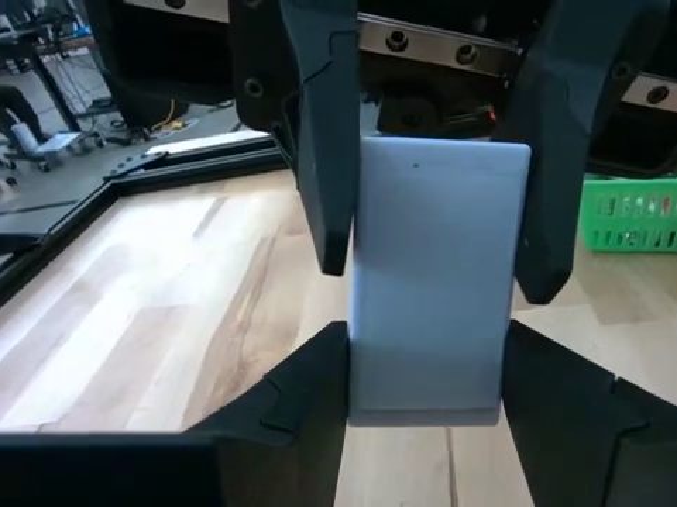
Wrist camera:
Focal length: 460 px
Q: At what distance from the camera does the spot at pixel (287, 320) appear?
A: about 0.301 m
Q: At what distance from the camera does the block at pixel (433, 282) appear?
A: about 0.089 m
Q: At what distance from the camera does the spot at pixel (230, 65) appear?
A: about 0.132 m
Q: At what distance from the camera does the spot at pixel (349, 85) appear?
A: about 0.085 m
